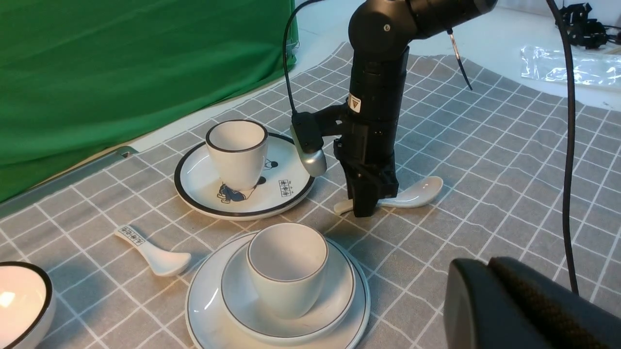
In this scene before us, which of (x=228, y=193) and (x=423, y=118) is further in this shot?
(x=423, y=118)

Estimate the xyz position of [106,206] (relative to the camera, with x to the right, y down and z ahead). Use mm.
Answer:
(-261, 34, 560)

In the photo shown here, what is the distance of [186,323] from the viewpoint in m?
0.428

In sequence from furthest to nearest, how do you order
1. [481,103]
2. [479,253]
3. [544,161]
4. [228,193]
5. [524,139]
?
1. [481,103]
2. [524,139]
3. [544,161]
4. [228,193]
5. [479,253]

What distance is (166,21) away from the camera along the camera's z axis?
2.167 ft

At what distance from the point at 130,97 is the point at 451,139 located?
50.2 cm

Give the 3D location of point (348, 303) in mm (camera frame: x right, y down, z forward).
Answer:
(33, 111, 395)

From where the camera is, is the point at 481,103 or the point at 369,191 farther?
the point at 481,103

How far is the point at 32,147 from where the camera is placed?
1.871 ft

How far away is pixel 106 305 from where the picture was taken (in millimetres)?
445

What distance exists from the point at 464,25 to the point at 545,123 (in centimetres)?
49.2

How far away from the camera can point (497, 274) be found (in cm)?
10.4

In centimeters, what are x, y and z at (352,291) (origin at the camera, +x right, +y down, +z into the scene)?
(3.8, 10.3, 40.6)

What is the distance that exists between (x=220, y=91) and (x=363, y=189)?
395mm

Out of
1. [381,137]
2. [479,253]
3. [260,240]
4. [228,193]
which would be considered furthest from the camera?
[228,193]

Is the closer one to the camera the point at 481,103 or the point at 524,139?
the point at 524,139

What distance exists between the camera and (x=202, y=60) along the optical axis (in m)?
0.736

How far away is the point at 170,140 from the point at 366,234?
0.350 m

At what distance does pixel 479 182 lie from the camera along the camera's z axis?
0.619m

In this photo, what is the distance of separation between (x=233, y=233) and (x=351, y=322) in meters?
0.183

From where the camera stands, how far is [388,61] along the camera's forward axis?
0.424m

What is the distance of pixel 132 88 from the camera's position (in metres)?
0.658

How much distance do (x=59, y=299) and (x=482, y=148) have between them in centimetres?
59.9
